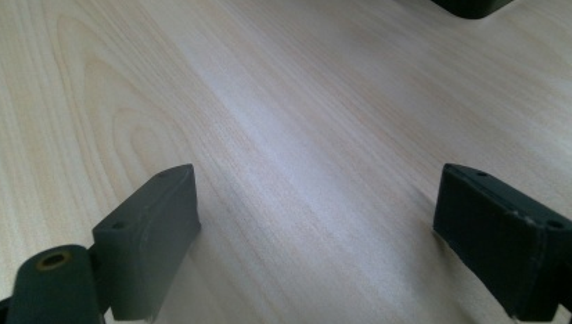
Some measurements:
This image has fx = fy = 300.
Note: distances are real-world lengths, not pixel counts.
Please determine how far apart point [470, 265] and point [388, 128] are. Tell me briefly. distance from point [470, 265] to point [388, 128] is roughly 6.0 cm
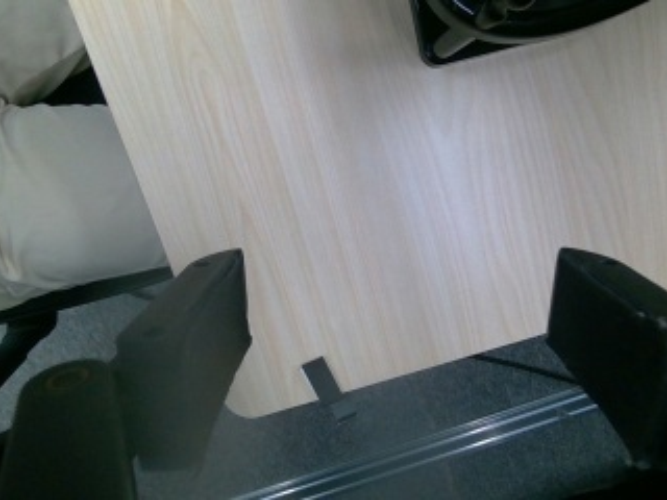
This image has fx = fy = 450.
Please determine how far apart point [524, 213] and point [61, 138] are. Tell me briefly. distance from point [524, 213] to point [61, 138] is roughly 42.5 cm
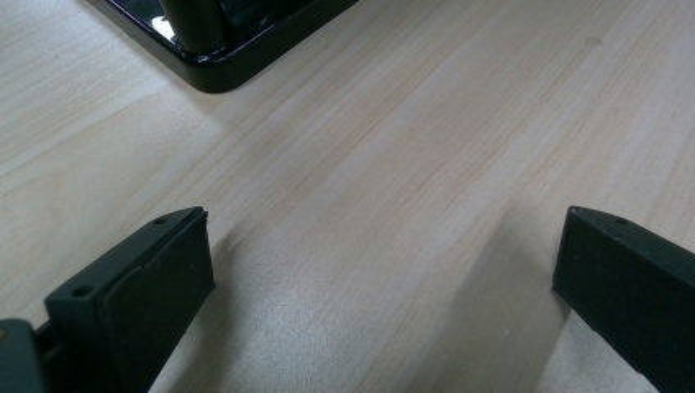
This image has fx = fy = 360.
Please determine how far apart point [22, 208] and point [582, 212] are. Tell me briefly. distance from point [22, 208] to point [582, 212] is roughly 15.3 cm
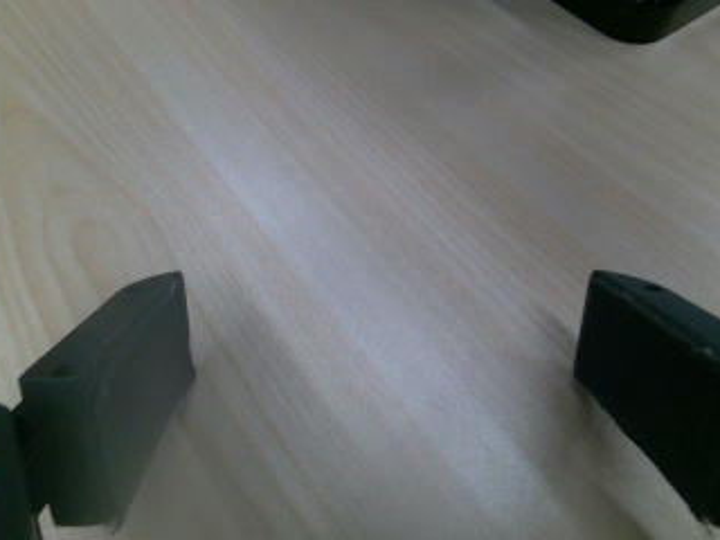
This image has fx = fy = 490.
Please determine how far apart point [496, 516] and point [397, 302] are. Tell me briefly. distance from point [496, 516] to point [397, 302] is roughly 4.6 cm
